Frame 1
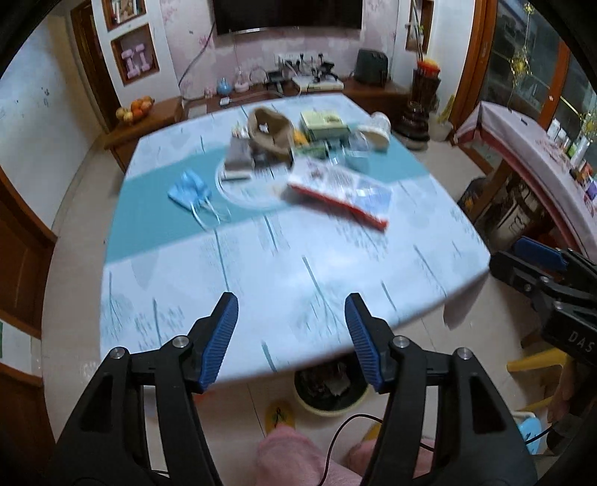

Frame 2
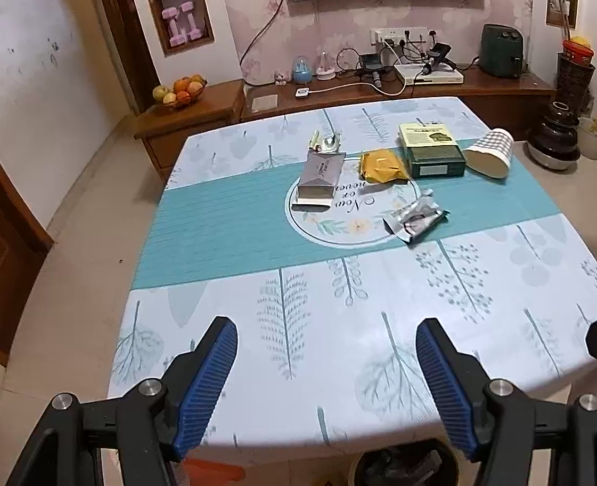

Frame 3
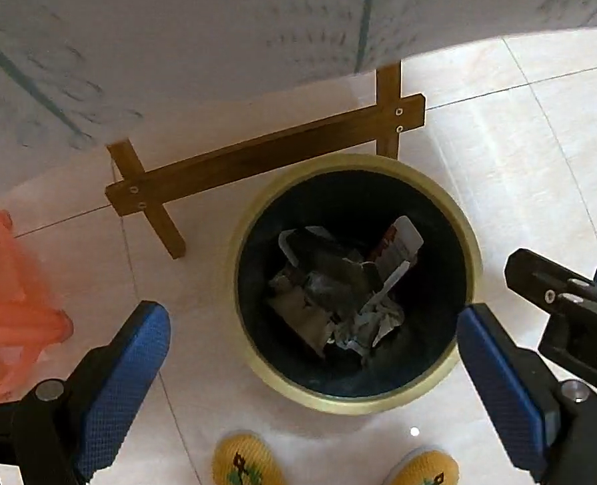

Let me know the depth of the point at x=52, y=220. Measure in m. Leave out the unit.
0.644
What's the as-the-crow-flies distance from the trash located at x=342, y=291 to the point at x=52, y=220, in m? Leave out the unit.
0.517
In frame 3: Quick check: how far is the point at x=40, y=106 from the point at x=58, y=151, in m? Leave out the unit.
0.027
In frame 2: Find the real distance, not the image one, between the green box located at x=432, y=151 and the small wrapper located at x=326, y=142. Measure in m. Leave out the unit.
0.212
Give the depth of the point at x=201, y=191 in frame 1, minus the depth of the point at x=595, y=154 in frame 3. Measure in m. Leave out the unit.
-0.252
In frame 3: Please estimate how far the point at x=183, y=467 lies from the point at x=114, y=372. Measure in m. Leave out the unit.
0.606
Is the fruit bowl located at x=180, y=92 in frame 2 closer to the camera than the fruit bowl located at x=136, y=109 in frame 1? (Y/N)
N.
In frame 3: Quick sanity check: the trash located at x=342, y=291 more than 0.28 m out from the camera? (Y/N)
Y.
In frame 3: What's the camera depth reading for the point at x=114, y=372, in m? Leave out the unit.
0.087
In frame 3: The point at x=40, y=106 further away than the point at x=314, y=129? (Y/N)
N.
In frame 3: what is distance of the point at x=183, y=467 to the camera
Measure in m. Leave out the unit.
0.575
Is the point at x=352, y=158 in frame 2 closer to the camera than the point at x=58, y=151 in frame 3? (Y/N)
N.
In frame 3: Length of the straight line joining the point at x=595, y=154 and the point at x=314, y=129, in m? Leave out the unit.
0.580
